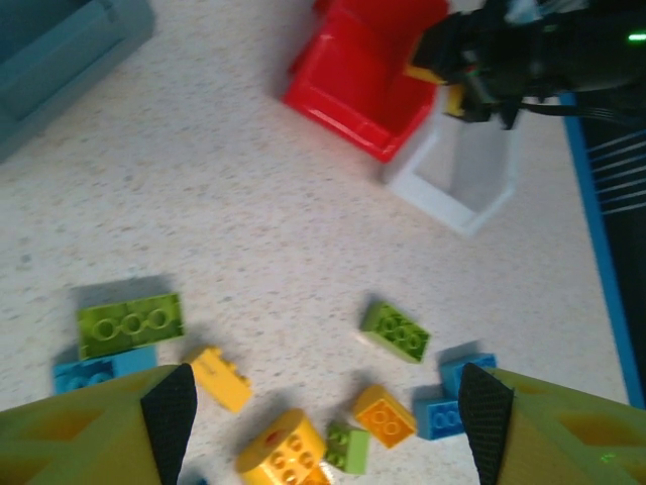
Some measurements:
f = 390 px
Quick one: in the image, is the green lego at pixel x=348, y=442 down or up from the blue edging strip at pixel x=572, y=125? down
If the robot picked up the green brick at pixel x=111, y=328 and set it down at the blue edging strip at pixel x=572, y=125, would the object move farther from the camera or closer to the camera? farther
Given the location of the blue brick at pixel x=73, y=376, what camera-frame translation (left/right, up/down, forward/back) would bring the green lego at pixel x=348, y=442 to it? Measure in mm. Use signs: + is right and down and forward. [-176, -74, -66]
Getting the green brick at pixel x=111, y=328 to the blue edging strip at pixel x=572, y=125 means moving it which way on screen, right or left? right
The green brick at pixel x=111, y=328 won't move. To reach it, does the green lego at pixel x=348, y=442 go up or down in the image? up
